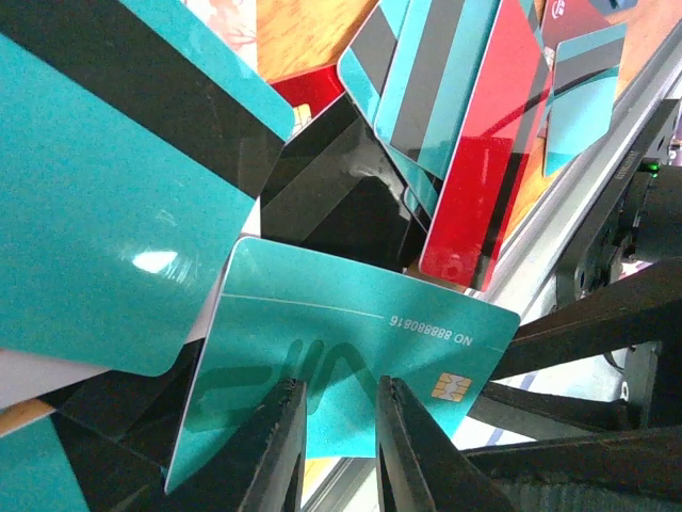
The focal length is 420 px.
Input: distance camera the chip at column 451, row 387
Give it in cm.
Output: 11.8cm.
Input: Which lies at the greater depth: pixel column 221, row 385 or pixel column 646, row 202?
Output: Pixel column 646, row 202.
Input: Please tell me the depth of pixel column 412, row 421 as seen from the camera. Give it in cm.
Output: 7.1cm.
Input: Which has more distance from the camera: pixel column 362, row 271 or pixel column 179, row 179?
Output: Pixel column 362, row 271.
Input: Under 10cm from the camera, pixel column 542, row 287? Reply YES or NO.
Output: NO.
